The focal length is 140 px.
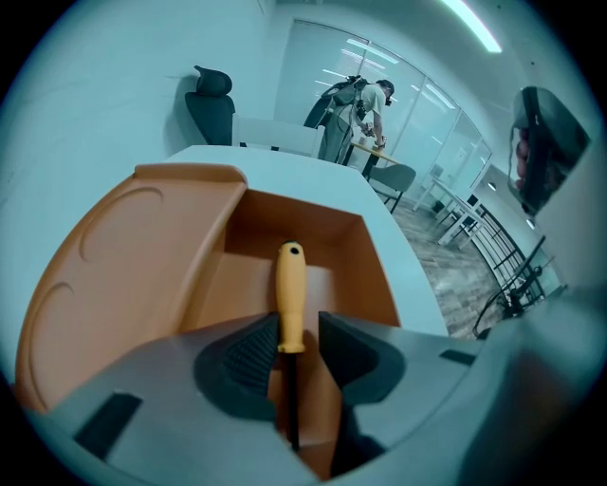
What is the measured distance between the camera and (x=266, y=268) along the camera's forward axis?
0.143 meters

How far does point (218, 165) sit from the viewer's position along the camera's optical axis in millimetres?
104

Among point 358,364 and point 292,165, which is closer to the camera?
point 358,364

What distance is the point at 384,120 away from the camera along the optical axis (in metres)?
1.731

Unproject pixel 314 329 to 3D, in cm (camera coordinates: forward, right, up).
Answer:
(11.6, 1.2, -7.7)

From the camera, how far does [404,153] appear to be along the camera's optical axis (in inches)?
83.14

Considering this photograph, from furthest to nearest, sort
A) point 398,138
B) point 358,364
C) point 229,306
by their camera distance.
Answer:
point 398,138, point 229,306, point 358,364

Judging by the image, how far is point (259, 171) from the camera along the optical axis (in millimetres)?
297

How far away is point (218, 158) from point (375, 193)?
0.431 meters

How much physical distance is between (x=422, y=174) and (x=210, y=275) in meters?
3.854

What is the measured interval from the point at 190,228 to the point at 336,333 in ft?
0.355

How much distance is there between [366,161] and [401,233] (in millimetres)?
2648

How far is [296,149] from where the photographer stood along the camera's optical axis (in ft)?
1.681

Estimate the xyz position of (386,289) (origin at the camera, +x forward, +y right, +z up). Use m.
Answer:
(0.098, 0.065, -0.036)

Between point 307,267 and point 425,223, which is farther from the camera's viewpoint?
point 425,223

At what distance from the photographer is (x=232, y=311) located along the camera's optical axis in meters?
0.109

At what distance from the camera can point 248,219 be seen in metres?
0.152

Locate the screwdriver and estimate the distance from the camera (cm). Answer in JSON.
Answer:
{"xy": [289, 285], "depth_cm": 11.6}

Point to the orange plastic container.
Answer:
[142, 255]
